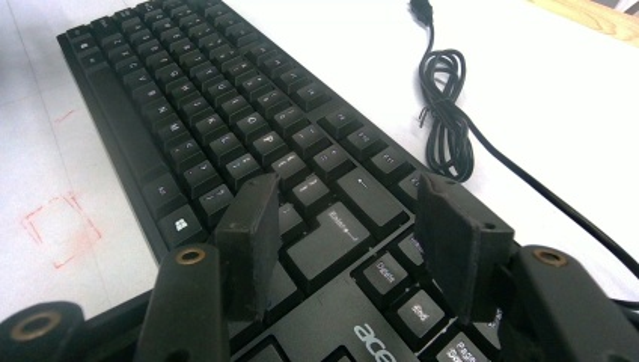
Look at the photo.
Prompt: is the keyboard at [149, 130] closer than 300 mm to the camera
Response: Yes.

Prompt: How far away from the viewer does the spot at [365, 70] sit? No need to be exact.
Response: 245 mm.

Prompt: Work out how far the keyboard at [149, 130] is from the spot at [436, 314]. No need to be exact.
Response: 177 mm.

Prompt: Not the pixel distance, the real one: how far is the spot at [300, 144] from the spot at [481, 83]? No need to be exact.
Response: 151 mm.

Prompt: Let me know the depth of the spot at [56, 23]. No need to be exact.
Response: 294 mm.

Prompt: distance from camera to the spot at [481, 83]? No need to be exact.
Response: 235 mm.

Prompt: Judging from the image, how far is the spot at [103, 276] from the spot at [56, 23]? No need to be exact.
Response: 269 mm.

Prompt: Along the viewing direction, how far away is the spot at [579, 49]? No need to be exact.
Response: 260 mm.

